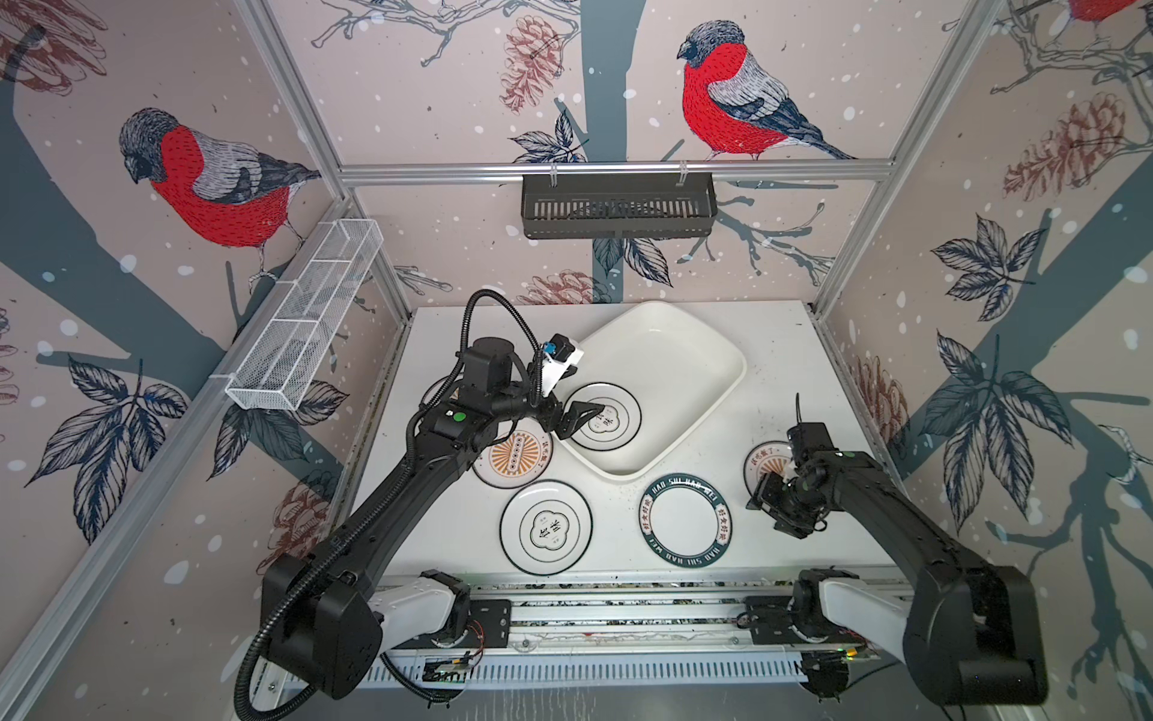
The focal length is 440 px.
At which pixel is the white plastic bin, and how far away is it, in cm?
(681, 374), 109.4 cm
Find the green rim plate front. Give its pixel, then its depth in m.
(685, 520), 0.861 m
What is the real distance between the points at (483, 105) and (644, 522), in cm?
88.2
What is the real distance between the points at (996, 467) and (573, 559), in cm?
73.1
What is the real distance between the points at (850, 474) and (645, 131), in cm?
74.2
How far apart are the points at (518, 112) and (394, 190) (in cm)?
34.9
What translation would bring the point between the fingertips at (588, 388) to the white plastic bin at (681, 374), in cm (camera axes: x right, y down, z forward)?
23.3, -0.3, 34.8
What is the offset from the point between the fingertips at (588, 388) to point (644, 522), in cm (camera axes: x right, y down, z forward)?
10.9, 27.1, 10.3
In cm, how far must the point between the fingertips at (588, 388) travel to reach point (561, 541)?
31.8
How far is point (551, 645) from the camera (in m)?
0.73
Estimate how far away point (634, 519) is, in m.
0.86
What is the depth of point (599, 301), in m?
1.26
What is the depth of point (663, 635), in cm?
73.8
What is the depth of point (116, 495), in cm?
52.7
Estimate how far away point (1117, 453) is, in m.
0.54
